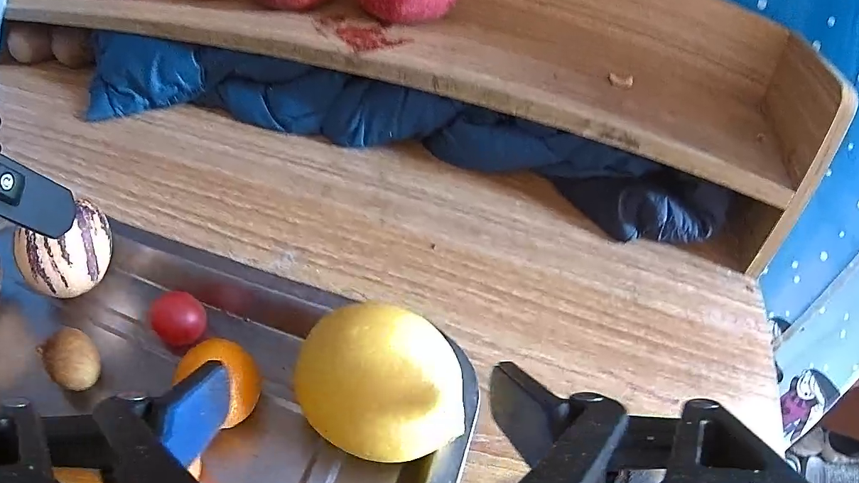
Pick the striped melon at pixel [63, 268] as your reference: is the red stain to the left or to the right in the frame?
right
Which side of the image would the striped melon move toward on its way to the yellow fruit at pixel [379, 386], the left or the right?
right
To get the yellow fruit at pixel [379, 386] over to the small orange at pixel [245, 376], would it have to go right or left in the image?
left
With respect to the image's vertical axis, is the striped melon displaced down or up from the yellow fruit at pixel [379, 386]?
up
Toward the yellow fruit at pixel [379, 386] in the image: is the red stain moved up or down?
down
Is the yellow fruit at pixel [379, 386] too wide to be grasped by fingers that can open only to 10 centimetres? Yes or no?
No.
For the red stain to reach the small orange at pixel [245, 376], which depth direction relative to the camera is needed: farther or closer?
closer
